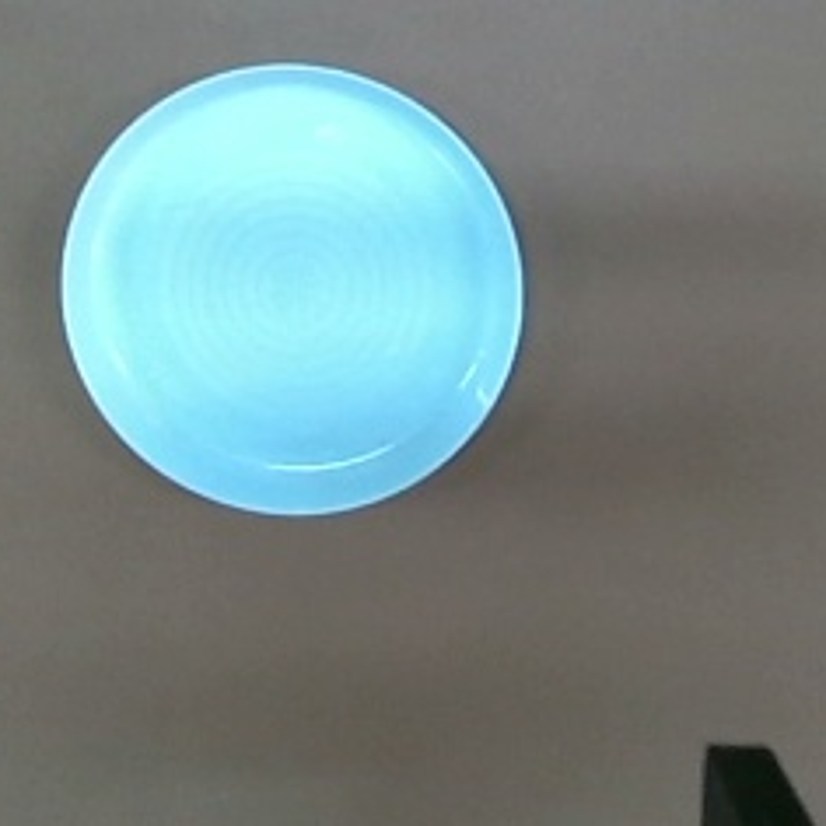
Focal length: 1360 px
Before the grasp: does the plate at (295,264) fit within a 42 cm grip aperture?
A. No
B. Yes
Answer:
B
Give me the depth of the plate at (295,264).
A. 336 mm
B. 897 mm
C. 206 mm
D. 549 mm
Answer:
D
